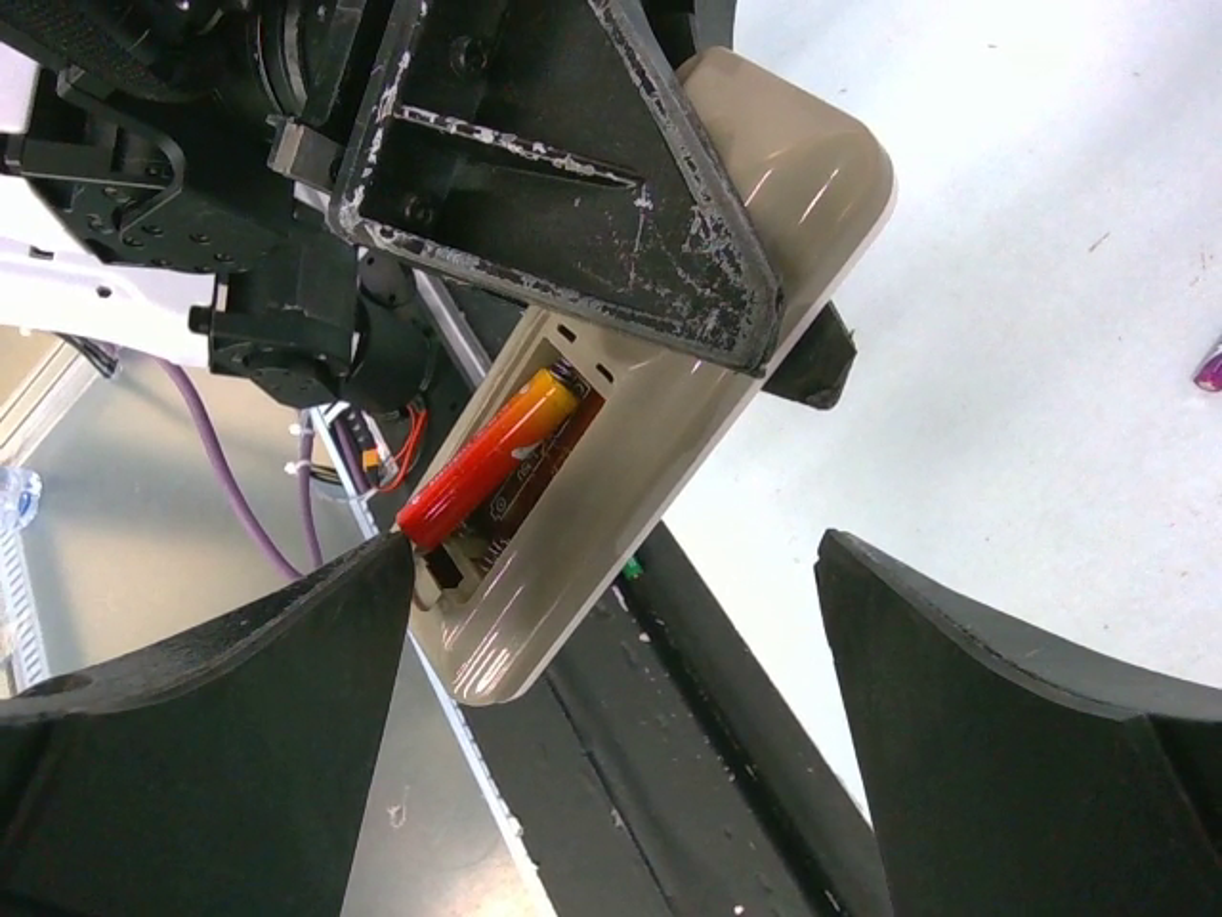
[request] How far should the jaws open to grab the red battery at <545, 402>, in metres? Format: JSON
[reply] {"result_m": 0.010}
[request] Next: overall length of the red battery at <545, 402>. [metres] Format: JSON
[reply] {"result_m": 0.044}
